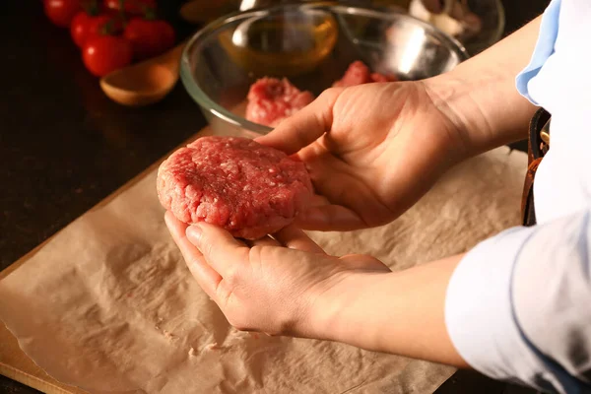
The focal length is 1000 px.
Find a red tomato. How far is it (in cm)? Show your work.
Position in the image: (149, 37)
Endpoints: (123, 34), (173, 39)
Size in the image = sqrt((173 - 123)^2 + (39 - 34)^2) = 50 px
Real size ≈ 5.2 cm
Depth = focal length * real size / size in the image = 1000 * 5.2 / 50 = 104.0 cm
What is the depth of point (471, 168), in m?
0.867
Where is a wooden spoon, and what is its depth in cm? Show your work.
Position in the image: (144, 80)
Endpoints: (108, 96), (179, 62)
Size in the image = sqrt((179 - 108)^2 + (96 - 62)^2) = 79 px
Real size ≈ 7.6 cm
Depth = focal length * real size / size in the image = 1000 * 7.6 / 79 = 96.2 cm
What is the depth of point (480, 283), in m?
0.502
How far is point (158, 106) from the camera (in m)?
0.974
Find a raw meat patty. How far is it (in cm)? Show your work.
Position in the image: (233, 186)
Endpoints: (159, 176), (310, 196)
Size in the image = sqrt((310 - 159)^2 + (196 - 176)^2) = 152 px
Real size ≈ 10.2 cm
Depth = focal length * real size / size in the image = 1000 * 10.2 / 152 = 67.1 cm
